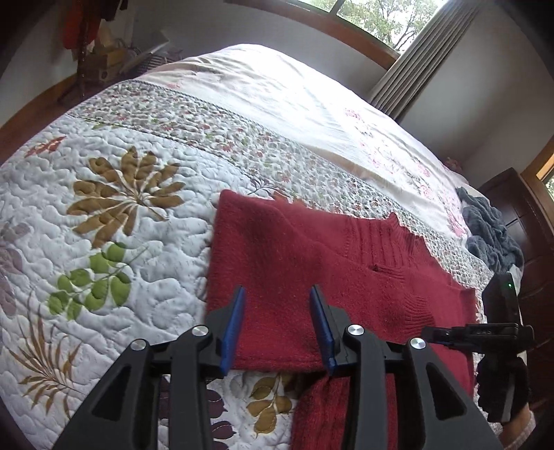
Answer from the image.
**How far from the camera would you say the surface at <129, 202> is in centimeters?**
17.3

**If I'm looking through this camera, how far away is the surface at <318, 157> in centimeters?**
40.2

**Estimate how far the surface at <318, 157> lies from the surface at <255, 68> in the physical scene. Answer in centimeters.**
48.6

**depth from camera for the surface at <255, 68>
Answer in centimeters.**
57.3

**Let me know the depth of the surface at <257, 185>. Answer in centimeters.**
26.7

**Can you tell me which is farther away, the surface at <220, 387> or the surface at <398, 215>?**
surface at <398, 215>

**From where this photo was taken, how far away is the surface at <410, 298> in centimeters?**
25.6

